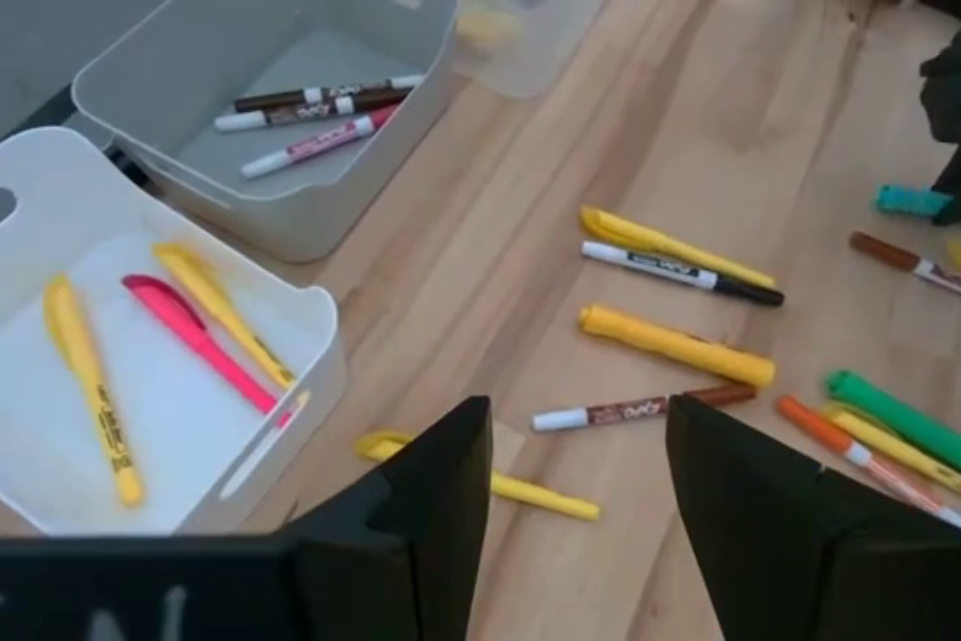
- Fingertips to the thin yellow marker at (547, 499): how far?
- 0.216 meters.
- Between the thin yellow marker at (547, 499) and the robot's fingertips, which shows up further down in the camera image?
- The thin yellow marker at (547, 499).
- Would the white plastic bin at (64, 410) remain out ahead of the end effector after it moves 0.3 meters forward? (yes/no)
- No.
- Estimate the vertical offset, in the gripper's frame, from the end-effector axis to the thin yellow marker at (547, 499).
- Down by 0.139 meters.
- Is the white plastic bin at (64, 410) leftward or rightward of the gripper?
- Left.
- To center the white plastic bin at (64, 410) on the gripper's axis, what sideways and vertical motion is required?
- Left by 0.259 meters, then down by 0.091 meters.
